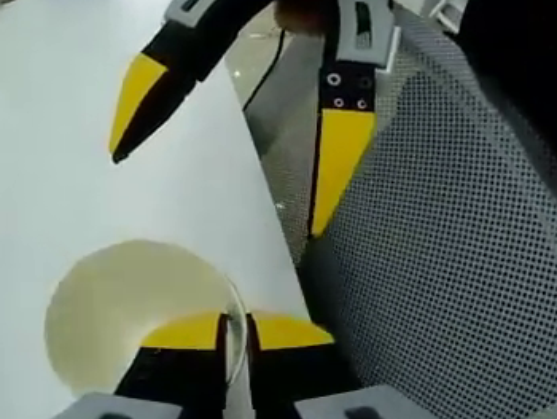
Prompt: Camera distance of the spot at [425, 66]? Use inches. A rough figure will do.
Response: Roughly 9 in.

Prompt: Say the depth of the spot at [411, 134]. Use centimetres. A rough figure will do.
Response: Roughly 25 cm.

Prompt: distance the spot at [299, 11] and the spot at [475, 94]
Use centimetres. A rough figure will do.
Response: Roughly 13 cm.

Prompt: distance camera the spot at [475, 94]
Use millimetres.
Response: Roughly 190 mm.

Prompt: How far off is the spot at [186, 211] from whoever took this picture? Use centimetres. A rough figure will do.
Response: Roughly 27 cm.

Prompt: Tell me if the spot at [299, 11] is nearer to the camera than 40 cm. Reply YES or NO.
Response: YES.

